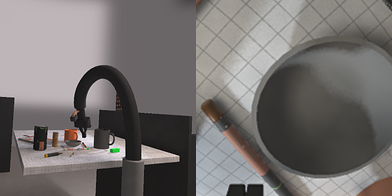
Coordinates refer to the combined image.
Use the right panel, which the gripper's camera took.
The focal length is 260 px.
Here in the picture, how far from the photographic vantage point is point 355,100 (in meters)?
0.172

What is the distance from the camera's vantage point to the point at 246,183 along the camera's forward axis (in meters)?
0.202

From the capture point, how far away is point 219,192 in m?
0.204

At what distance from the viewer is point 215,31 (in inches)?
5.76

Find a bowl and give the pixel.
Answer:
[330, 106]

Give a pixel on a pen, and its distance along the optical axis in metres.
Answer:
(250, 154), 0.178 metres

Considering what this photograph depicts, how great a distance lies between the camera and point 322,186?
21.1cm

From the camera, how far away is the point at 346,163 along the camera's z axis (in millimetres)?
172

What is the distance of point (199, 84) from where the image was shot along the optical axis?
0.160 m

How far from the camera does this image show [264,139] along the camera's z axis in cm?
15.4
